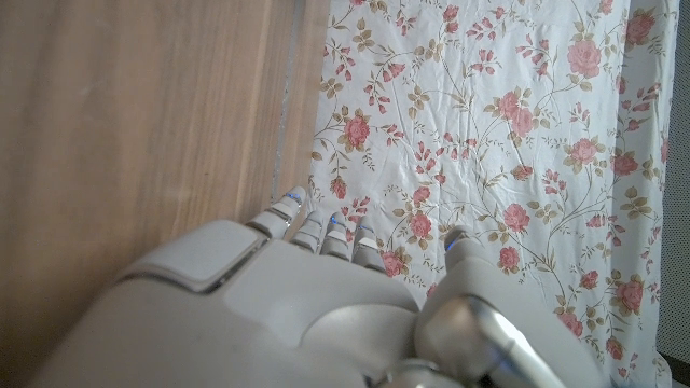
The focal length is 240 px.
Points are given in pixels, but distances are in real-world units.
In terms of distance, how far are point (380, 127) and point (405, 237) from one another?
23.6 cm

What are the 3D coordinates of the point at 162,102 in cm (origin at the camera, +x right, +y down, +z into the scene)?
(-6.8, -3.4, 8.7)

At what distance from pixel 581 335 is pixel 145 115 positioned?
84.2 centimetres

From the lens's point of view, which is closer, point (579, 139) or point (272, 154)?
point (272, 154)

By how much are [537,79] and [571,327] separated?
0.543 metres

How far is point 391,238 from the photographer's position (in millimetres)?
537

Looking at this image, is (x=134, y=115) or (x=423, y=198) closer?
(x=134, y=115)

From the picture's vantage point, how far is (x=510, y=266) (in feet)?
1.825

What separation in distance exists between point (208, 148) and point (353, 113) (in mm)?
451

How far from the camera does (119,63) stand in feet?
0.227

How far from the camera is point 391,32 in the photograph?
54.5 cm

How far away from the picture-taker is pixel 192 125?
0.349 feet

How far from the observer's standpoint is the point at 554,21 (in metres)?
0.560

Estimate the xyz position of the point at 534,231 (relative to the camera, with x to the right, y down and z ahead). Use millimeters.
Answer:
(431, 62, 559)

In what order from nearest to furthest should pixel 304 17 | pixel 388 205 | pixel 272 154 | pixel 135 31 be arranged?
1. pixel 135 31
2. pixel 272 154
3. pixel 304 17
4. pixel 388 205

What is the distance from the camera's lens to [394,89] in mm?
543

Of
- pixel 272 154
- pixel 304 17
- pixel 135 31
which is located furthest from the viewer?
pixel 304 17

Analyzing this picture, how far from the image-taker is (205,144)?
4.63 inches

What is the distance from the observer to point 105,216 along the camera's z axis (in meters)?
0.071

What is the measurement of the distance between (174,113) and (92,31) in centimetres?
3.4

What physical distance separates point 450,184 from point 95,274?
22.44 inches

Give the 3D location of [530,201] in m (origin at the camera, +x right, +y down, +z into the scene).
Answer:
(0.423, -0.003, 0.558)

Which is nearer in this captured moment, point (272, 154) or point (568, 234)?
point (272, 154)
